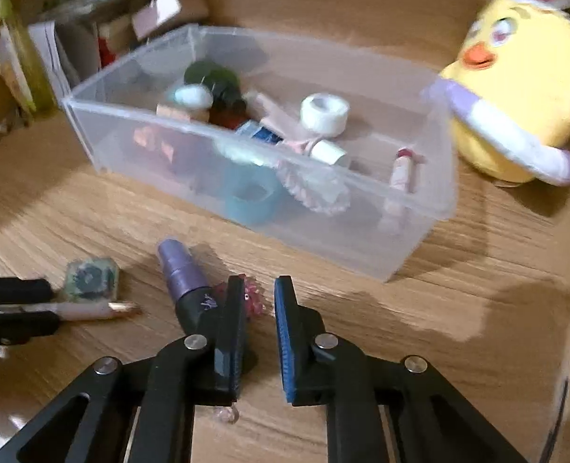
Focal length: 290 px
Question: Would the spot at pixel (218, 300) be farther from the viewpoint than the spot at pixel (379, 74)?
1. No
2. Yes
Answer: 1.

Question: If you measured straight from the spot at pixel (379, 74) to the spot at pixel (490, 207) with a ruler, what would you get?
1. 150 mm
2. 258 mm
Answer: 1.

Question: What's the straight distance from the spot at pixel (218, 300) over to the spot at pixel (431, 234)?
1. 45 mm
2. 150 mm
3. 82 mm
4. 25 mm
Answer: 2.

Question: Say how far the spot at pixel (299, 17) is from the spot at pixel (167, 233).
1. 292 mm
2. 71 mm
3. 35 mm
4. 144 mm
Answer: 1.

